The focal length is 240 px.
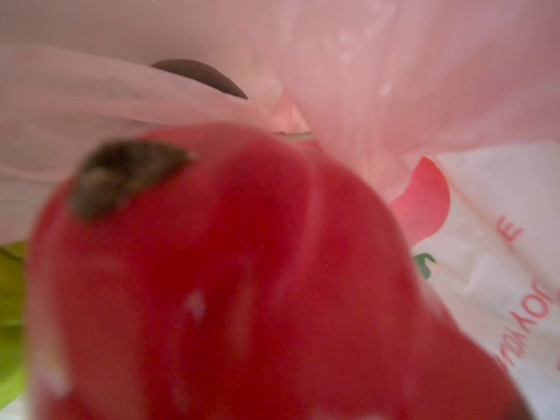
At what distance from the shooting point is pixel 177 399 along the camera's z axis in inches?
3.47

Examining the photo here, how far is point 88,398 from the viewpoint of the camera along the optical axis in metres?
0.111

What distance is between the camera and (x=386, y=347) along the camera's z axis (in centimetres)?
10.7

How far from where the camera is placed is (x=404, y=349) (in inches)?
4.13

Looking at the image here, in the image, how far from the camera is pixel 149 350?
8.8 cm
